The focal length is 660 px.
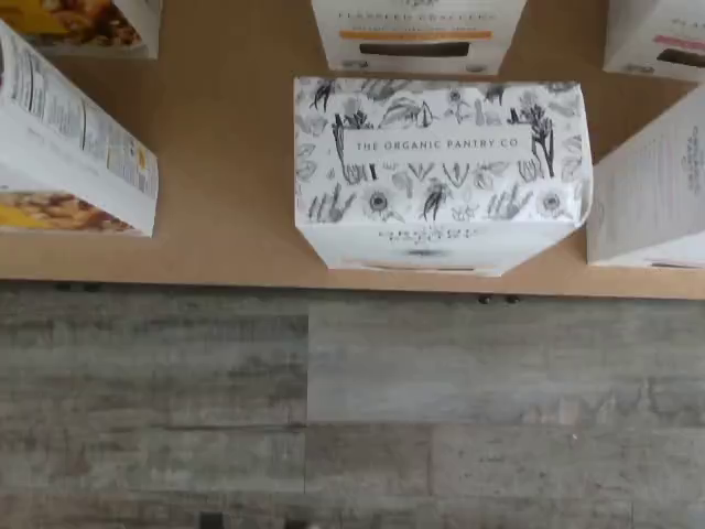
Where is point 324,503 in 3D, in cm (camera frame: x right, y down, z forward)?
(-2.9, 17.4, 51.2)

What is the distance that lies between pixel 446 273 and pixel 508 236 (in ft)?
0.466

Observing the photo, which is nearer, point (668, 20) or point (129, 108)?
point (668, 20)

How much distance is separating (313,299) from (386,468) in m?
0.143

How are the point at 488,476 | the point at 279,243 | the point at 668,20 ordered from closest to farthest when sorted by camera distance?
the point at 668,20 → the point at 279,243 → the point at 488,476

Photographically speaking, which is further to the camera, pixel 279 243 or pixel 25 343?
pixel 25 343

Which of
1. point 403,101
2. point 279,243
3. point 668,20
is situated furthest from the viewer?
point 279,243

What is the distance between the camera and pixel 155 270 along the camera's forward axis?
1.519ft

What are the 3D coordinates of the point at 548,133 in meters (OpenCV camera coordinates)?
(0.075, -0.058, 0.270)

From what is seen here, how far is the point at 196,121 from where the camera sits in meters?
0.472

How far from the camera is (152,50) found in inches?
18.48

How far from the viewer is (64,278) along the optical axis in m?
0.467

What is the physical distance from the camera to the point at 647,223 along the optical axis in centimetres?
34.9

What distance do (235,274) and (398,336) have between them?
14.3cm

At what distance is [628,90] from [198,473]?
42.4cm

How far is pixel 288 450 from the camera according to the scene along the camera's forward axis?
1.699 feet

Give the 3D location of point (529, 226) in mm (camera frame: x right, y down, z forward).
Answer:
(72, -21, 284)

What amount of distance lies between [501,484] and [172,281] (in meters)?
0.288

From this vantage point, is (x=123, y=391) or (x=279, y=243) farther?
(x=123, y=391)

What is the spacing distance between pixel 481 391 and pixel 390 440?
8.1 cm

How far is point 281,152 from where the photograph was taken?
468 millimetres

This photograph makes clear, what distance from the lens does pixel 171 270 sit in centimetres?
46.2

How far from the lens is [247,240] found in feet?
1.516
